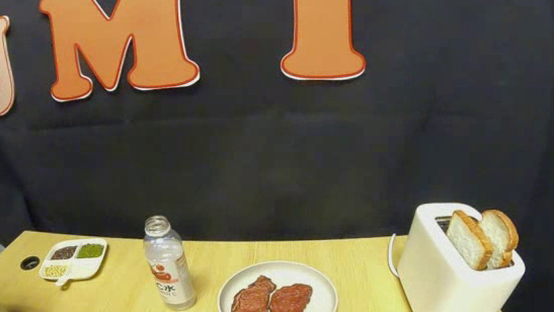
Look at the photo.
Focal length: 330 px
- the spot at pixel (292, 246) camera distance: 0.669 m
- the spot at pixel (320, 182) depth value: 0.677 m
- the spot at pixel (284, 273) camera depth: 0.560 m
- more distant: the spot at pixel (15, 193) or the spot at pixel (510, 262): the spot at pixel (15, 193)
